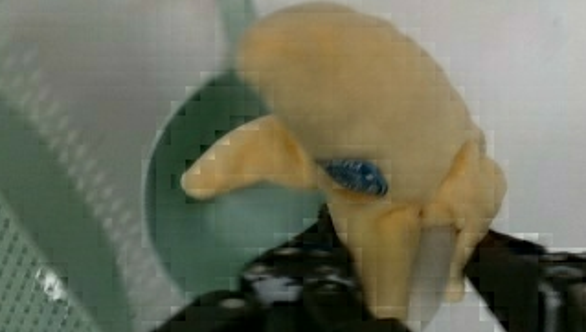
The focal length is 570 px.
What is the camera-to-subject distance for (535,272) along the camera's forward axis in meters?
0.128

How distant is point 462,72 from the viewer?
0.925ft

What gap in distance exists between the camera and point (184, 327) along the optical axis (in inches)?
3.87

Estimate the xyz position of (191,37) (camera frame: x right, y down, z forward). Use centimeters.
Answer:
(-5.0, -6.4, 27.7)

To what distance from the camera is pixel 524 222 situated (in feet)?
0.913

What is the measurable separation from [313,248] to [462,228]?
4.3 centimetres

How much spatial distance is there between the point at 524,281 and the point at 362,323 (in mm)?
58

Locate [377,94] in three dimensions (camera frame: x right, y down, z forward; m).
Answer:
(0.023, -0.020, 0.156)

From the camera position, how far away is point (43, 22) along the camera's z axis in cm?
27.7

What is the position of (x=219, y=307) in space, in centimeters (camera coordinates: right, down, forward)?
(-1.3, 2.6, 10.4)

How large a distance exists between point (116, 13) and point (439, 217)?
0.199 metres

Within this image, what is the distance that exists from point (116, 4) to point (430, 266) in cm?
20.5

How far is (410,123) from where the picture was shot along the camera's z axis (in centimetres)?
15.6

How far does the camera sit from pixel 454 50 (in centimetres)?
28.2

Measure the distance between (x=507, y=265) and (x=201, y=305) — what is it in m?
0.077

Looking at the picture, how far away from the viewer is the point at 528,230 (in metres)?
0.278

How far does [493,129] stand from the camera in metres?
0.281

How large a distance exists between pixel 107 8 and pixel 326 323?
229 millimetres
